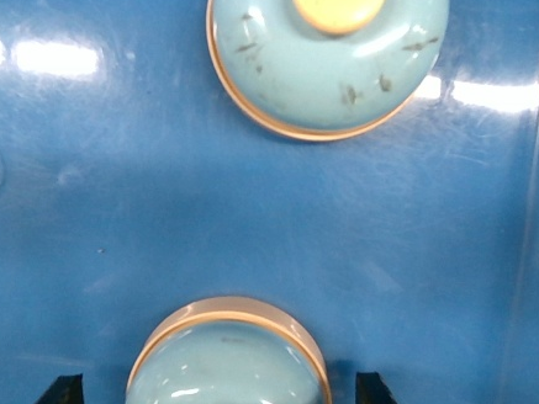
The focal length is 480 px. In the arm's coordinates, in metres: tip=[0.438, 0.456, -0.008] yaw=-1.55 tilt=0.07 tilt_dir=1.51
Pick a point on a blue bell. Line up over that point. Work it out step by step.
Blue bell: at (227, 400)
Where the gripper would land: (219, 383)
Gap right in the picture ≈ 0.007 m
Gap up in the picture ≈ 0.016 m, ignoring height (the point only appears below the landing spot because of the viewpoint)
Picture right, in the arm's axes = (cos(yaw), sin(yaw)) = (cos(-1.55), sin(-1.55)) = (0.021, -1.000)
Picture up, in the arm's axes = (-sin(yaw), cos(yaw)) = (1.000, 0.021)
Move = gap right × picture right + gap up × picture up = 0.007 × (0.021, -1.000) + 0.016 × (1.000, 0.021) = (0.016, -0.007) m
New position = tip + move = (0.438, 0.456) + (0.016, -0.007) = (0.454, 0.449) m
Distance to move = √(0.016² + (-0.007)²) = 0.017 m
Lined up already (within 0.02 m)? 0.017 < 0.02, so yes
